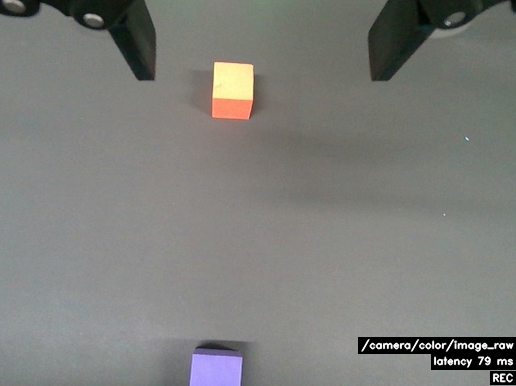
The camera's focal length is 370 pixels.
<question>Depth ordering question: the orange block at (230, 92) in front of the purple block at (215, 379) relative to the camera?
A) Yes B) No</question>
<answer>B</answer>
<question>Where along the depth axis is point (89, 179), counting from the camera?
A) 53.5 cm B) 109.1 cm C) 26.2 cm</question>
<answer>A</answer>
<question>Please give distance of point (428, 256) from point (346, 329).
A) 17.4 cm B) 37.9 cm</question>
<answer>A</answer>
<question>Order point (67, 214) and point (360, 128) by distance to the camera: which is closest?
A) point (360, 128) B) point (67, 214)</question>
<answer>B</answer>
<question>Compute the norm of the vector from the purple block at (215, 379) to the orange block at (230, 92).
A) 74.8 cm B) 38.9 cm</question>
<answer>B</answer>
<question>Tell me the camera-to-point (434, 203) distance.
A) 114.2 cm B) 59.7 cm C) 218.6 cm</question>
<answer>B</answer>
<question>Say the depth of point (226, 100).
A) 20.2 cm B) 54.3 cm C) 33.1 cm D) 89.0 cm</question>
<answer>B</answer>
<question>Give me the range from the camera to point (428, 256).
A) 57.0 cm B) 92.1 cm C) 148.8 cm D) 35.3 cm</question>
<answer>A</answer>
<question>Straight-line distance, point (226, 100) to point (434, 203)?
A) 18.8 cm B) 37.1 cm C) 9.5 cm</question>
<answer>B</answer>
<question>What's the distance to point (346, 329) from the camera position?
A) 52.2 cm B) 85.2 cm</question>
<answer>A</answer>
